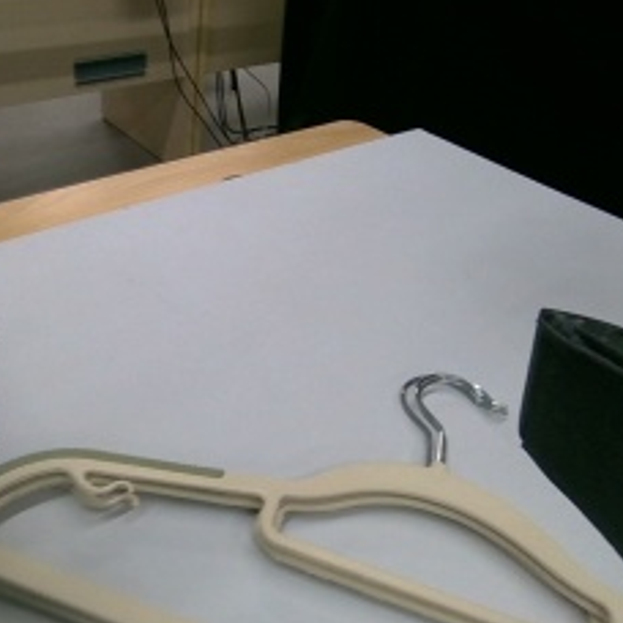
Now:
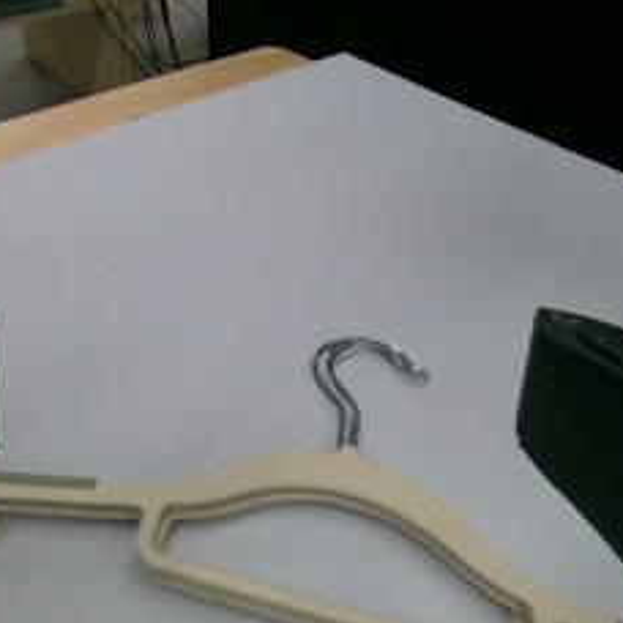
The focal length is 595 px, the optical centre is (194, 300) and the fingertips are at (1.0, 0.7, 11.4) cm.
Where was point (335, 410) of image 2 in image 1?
[423, 435]
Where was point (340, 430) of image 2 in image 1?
[428, 451]
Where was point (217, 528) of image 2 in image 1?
[325, 522]
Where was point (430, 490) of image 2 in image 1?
[511, 507]
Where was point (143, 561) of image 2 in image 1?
[265, 540]
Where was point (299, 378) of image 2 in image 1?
[389, 406]
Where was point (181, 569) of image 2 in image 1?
[299, 548]
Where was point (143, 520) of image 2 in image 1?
[264, 507]
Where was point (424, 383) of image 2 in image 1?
[503, 418]
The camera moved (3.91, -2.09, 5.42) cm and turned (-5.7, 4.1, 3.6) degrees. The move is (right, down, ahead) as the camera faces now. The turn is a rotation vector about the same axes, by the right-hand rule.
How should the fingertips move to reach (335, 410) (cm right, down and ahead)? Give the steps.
In image 1: (423, 435)
Lens distortion: small
Corrected for the turn = (423, 435) rotated by (5.7, -4.1, -3.6) degrees = (378, 359)
Parallax in y = 359 - 410 = -51 px
Pixels from centre = 359 - 300 = 59 px
Depth = (focal length * move down - pixels from centre * move ahead) / parallax = (595 * (-2.09) - 59 * 5.42) / (-51) = (-1243.55 - 319.78) / (-51) = -1563.33 / (-51) = 30.7 cm
Right of the camera = (x - centre x) * depth / focal length = (335 - 194) * 30.7 / 595 = 7.3 cm
Down from the camera = (y - centre y) * depth / focal length = (410 - 300) * 30.7 / 595 = 5.7 cm
Offset = (right, down, depth) - fingertips = (7.3, 5.7, 30.7) - (1.0, 0.7, 11.4) = (6.3, 5.0, 19.3) cm
Between the fingers? no
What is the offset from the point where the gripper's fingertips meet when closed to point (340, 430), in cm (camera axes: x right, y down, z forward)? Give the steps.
In image 1: (428, 451)
Lens distortion: small
Corrected for the turn = (428, 451) rotated by (5.7, -4.1, -3.6) degrees = (383, 373)
Parallax in y = 373 - 430 = -57 px
Pixels from centre = 373 - 300 = 73 px
Depth = (focal length * move down - pixels from centre * move ahead) / parallax = (595 * (-2.09) - 73 * 5.42) / (-57) = (-1243.55 - 395.66) / (-57) = -1639.21 / (-57) = 28.8 cm
Right of the camera = (x - centre x) * depth / focal length = (340 - 194) * 28.8 / 595 = 7.1 cm
Down from the camera = (y - centre y) * depth / focal length = (430 - 300) * 28.8 / 595 = 6.3 cm
Offset = (right, down, depth) - fingertips = (7.1, 6.3, 28.8) - (1.0, 0.7, 11.4) = (6.1, 5.6, 17.4) cm
Between the fingers? no
